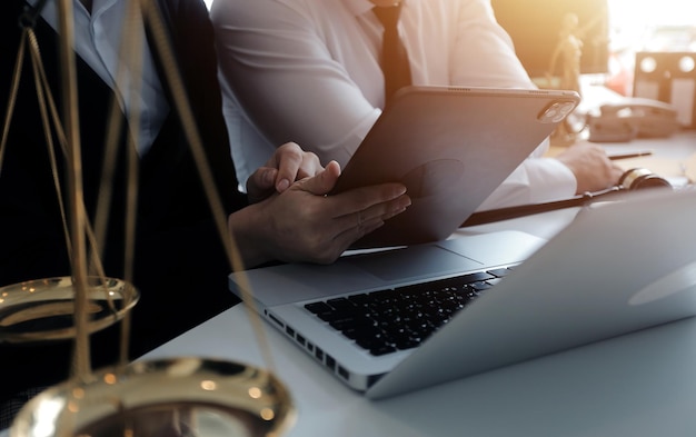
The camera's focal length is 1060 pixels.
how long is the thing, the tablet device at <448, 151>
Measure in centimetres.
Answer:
22.1 centimetres
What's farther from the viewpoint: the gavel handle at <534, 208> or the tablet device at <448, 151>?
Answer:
The gavel handle
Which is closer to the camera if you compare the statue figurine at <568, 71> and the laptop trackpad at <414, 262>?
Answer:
The laptop trackpad
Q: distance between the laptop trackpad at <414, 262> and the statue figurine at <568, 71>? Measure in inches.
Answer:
39.4 inches
